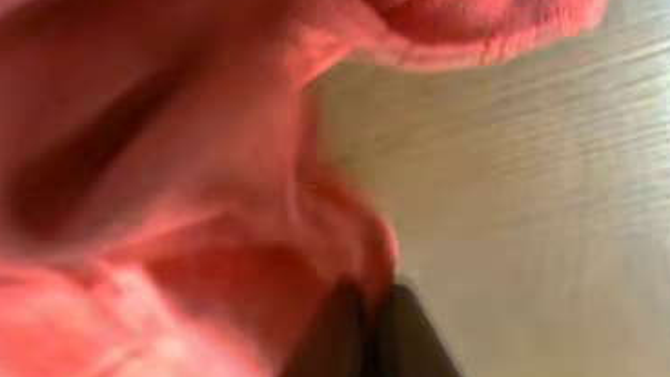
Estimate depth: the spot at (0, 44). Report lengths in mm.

Depth: 130 mm.

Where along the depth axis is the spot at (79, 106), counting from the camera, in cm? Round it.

The spot at (79, 106) sits about 14 cm away.

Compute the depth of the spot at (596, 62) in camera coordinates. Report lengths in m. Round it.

The depth is 0.11 m.

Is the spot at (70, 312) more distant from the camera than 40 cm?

No.

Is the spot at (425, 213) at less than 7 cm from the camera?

No.

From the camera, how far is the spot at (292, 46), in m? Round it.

0.12 m or so.

